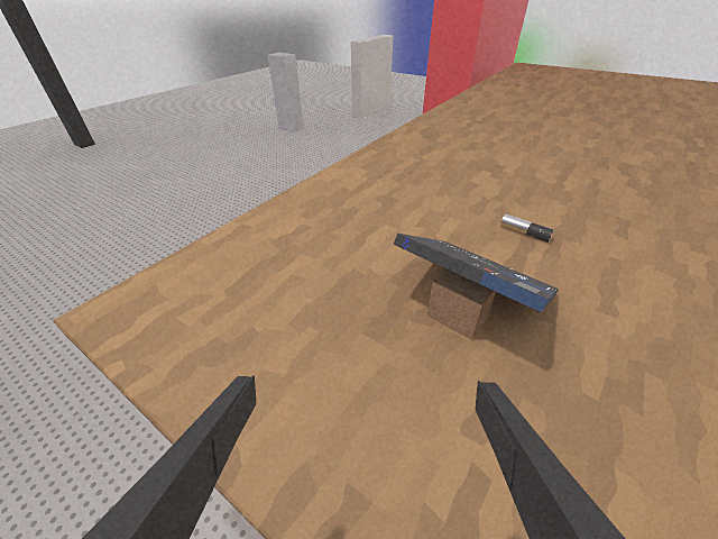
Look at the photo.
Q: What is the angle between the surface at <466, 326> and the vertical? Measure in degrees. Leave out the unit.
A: 0
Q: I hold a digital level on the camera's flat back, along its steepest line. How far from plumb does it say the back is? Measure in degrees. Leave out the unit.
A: 40
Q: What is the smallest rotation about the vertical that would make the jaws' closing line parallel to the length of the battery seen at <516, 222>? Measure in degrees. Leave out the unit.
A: 37
